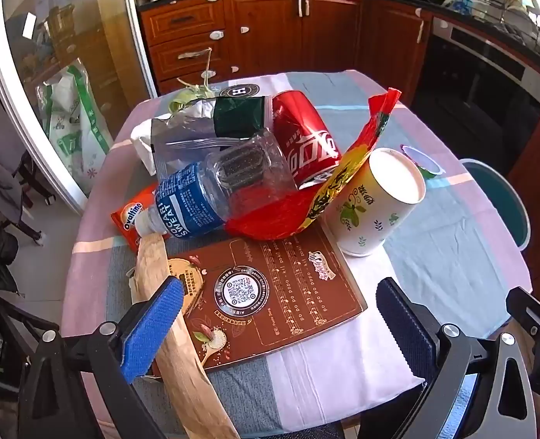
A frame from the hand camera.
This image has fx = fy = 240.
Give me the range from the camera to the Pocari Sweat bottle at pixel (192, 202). Maybe 0.183 metres.
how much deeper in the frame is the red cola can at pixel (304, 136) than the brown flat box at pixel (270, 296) By about 0.035 metres.
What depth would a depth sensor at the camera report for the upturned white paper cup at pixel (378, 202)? That's 0.155 metres.
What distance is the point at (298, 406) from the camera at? Its depth is about 0.138 metres.
